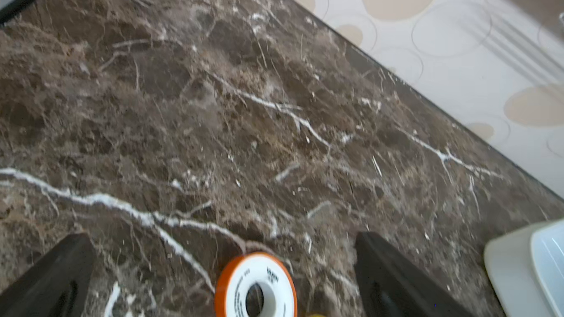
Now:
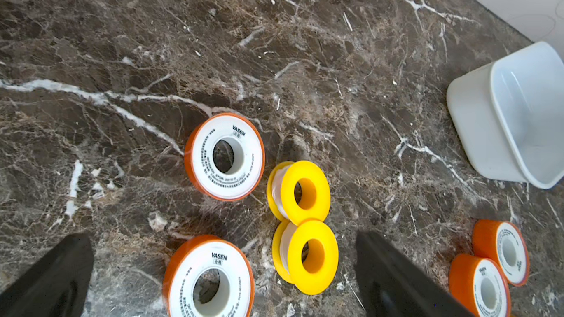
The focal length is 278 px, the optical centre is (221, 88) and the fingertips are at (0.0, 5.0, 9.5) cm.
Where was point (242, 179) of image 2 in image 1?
out of view
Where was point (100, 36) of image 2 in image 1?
[158, 157]
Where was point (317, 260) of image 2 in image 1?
out of view
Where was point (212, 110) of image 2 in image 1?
[246, 245]
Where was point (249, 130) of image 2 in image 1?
[282, 276]
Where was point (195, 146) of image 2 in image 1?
[229, 287]
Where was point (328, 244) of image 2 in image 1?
out of view
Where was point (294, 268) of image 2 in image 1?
out of view
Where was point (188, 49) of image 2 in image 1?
[230, 178]
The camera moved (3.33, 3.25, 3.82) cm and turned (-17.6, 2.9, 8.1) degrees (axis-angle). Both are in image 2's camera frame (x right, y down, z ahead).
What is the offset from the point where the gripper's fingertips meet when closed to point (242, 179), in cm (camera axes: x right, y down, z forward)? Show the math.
In image 1: out of view, so can't triangulate
Depth by eye ≈ 24.8 cm
Right of the camera ≈ 1.9 cm
Down from the camera ≈ 7.6 cm
Offset = (right, down, depth) - fingertips = (1.9, 7.6, 24.8) - (0.0, 5.0, 9.5) = (1.9, 2.6, 15.3) cm
Between the fingers? no
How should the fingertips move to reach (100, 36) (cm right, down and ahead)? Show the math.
In image 1: (158, 157)
Lens distortion: small
Corrected for the turn = (158, 157) rotated by (17.6, -2.9, -8.1) degrees = (149, 80)
Disparity in x = 149 - 100 = 49 px
Pixels from centre = 149 - 221 = -72 px
Depth = (focal length · move right - pixels from centre · move ahead) / disparity = (278 · 3.33 - (-72) · 3.82) / 49 = (925.74 - (-275.04)) / 49 = 1200.78 / 49 = 24.5 cm
Right of the camera ≈ -10.6 cm
Down from the camera ≈ -4.4 cm
Offset = (right, down, depth) - fingertips = (-10.6, -4.4, 24.5) - (0.0, 5.0, 9.5) = (-10.6, -9.4, 15.0) cm
Between the fingers? no
